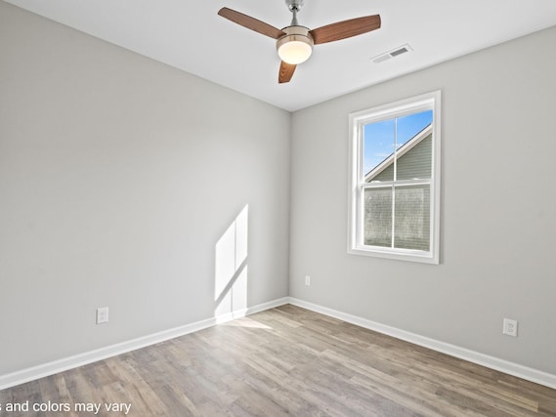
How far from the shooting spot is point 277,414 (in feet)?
6.69

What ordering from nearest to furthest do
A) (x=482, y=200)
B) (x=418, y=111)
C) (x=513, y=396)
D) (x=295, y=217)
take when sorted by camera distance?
(x=513, y=396) → (x=482, y=200) → (x=418, y=111) → (x=295, y=217)

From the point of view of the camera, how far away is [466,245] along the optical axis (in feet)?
9.50

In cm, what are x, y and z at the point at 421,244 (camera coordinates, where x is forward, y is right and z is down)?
(329, 149, 37)

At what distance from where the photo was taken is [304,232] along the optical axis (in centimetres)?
433

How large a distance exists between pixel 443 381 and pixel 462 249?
1.14 meters

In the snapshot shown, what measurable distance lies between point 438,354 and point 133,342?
2813 millimetres

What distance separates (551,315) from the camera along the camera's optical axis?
97.1 inches

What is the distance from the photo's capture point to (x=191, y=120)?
3.35 m

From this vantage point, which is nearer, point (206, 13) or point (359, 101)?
point (206, 13)

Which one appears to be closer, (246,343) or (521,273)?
(521,273)

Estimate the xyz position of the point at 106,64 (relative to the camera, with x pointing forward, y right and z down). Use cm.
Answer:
(274, -150, -126)

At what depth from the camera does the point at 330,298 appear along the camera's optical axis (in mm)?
3975

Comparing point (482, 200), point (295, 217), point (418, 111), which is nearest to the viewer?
point (482, 200)

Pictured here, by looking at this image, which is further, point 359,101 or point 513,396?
point 359,101

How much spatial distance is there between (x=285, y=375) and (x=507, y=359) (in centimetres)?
185

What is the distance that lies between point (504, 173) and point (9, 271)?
3.97 meters

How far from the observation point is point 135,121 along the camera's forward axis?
2911 millimetres

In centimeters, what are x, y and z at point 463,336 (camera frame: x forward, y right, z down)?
(289, 168, 116)

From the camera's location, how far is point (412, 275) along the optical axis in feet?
10.6

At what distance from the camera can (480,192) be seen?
9.25ft

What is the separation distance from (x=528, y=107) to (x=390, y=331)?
2.42 meters

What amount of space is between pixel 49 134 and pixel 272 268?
288 cm
